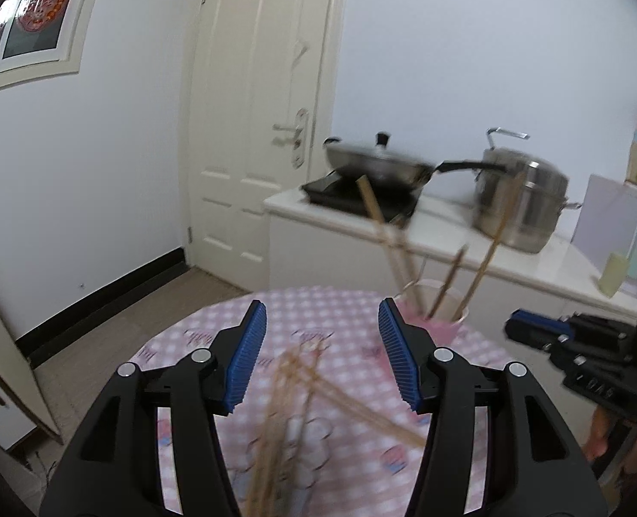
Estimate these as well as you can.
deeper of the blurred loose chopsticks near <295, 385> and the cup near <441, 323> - The blurred loose chopsticks
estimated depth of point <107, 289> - 115 centimetres
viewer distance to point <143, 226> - 132 centimetres
